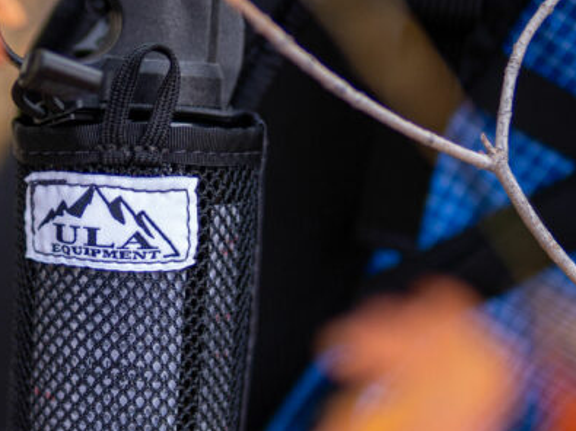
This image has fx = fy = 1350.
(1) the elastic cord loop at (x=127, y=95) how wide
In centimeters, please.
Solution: 1.5 centimeters
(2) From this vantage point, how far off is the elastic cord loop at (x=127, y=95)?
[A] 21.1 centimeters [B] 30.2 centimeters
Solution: B
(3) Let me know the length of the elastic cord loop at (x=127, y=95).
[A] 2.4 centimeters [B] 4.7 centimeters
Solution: A
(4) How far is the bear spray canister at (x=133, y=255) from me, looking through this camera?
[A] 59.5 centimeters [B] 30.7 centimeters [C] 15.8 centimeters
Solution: B
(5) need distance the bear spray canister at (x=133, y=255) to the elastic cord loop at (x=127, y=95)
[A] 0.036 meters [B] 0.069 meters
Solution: A
